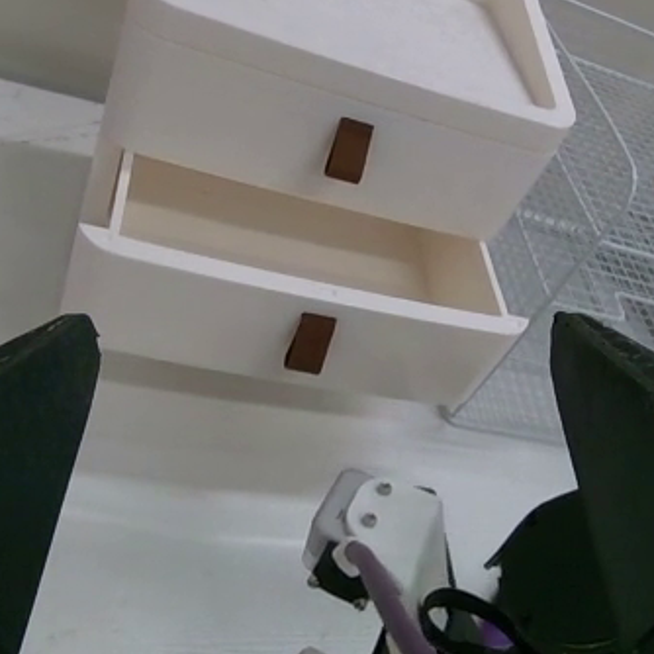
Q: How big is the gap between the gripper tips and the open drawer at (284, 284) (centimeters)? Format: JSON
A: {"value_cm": 26.3}
